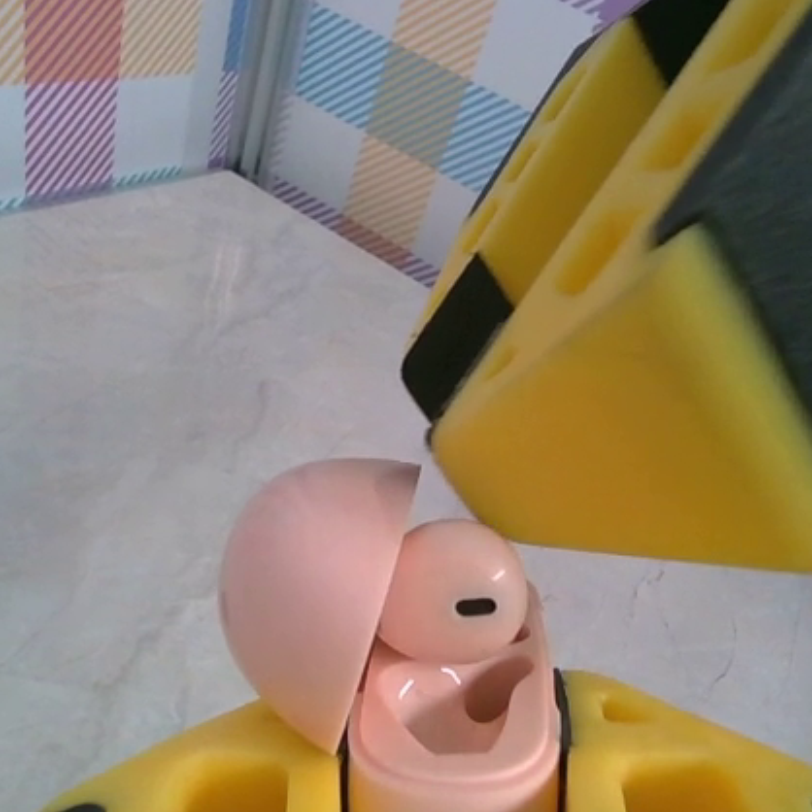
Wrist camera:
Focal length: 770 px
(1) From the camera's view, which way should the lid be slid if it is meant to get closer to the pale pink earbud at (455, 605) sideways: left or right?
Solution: right
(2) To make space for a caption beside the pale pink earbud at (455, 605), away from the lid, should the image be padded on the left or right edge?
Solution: right
